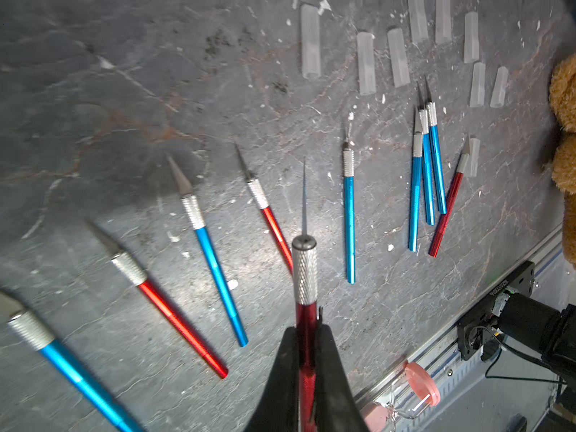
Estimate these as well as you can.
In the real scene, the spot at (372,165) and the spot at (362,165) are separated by 1 cm, point to point.
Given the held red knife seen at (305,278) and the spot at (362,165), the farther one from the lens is the spot at (362,165).
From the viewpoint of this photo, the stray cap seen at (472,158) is 25 cm away.
